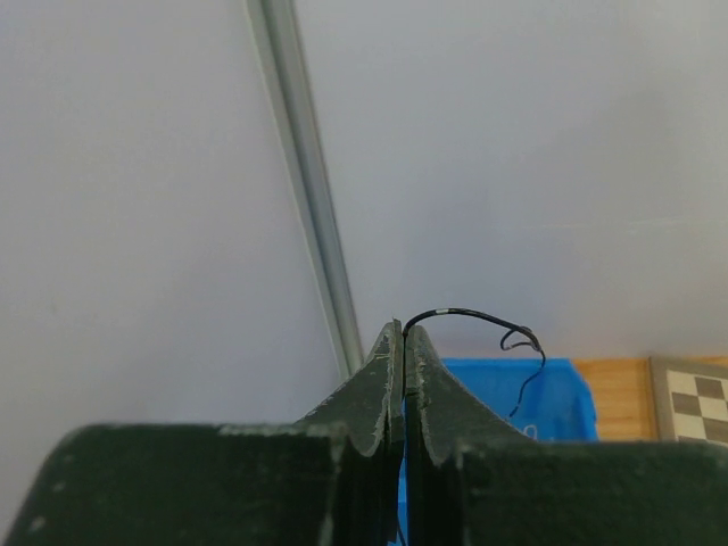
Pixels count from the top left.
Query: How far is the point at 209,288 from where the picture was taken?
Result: About 0.312 m.
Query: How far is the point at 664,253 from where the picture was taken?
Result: About 0.519 m.
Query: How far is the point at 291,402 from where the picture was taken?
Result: About 0.461 m.
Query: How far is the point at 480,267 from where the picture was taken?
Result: About 0.561 m.
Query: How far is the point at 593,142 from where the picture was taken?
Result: About 0.441 m.
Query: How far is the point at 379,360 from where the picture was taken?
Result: About 0.110 m.
